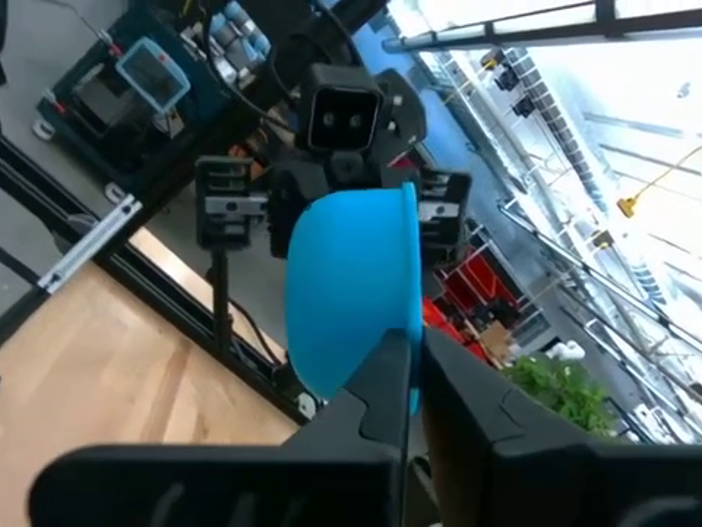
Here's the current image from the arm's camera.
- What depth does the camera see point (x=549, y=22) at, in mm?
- 2321 mm or so.
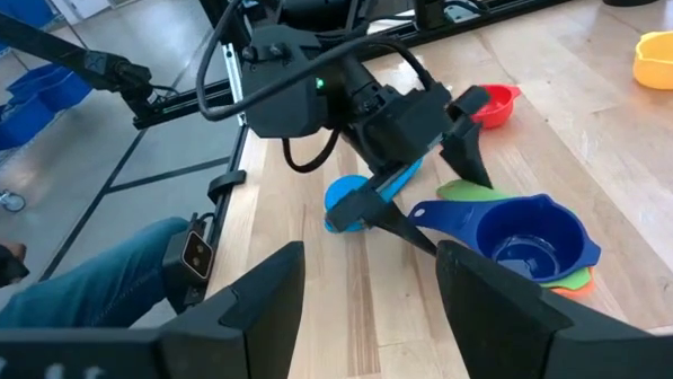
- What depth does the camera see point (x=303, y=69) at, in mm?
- 231 mm or so.
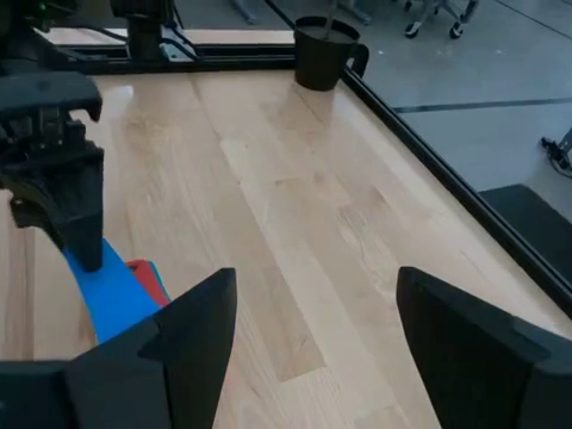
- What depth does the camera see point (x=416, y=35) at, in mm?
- 3483 mm or so.
